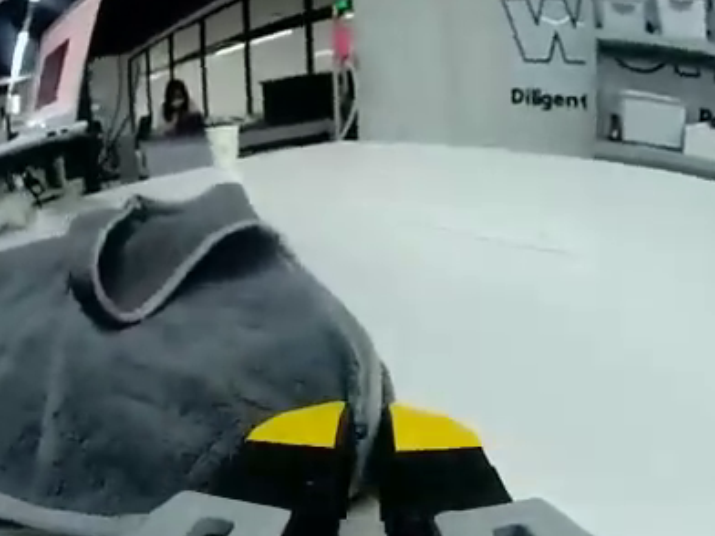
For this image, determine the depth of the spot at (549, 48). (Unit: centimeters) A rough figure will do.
196 centimeters
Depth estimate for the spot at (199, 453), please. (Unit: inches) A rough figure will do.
4 inches
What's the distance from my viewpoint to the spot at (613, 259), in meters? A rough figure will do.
0.25 meters
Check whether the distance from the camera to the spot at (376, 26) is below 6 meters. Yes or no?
yes
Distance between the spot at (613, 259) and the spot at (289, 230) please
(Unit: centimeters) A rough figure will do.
28 centimeters
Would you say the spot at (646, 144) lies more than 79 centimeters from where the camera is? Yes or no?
yes
